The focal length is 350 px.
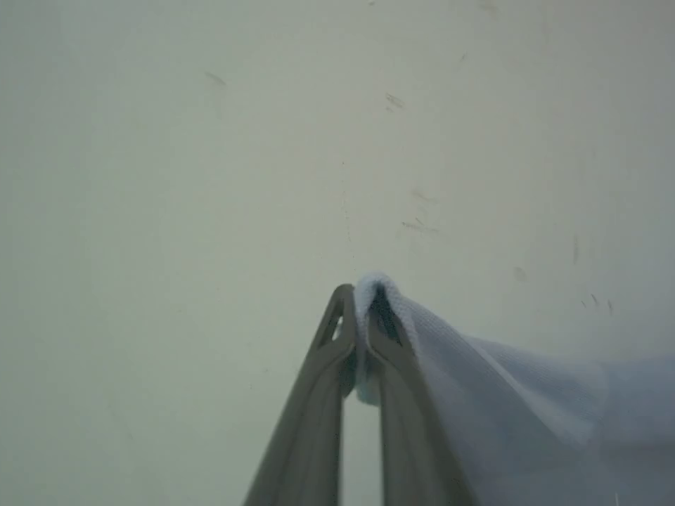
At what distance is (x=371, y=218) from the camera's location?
0.222 metres

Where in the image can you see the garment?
[555,415]

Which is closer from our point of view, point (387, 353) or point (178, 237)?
point (387, 353)

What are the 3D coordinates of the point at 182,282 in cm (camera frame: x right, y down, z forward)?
(-9.2, 1.8, 21.6)

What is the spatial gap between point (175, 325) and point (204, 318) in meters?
0.017

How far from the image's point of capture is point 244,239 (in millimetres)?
216

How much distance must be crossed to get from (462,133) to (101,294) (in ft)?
0.792

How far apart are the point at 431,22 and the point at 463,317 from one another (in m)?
0.287

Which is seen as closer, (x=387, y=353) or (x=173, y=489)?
(x=387, y=353)

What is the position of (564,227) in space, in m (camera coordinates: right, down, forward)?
(0.165, -0.019, 0.239)

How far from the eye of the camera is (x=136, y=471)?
0.231 meters

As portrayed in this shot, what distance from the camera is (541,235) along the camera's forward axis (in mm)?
238

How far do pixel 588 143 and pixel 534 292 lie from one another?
0.380 ft

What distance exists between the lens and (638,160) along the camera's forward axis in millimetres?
239

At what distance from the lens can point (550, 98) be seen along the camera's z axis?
0.738ft

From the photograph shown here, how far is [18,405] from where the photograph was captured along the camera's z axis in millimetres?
217

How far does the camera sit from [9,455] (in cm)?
22.2
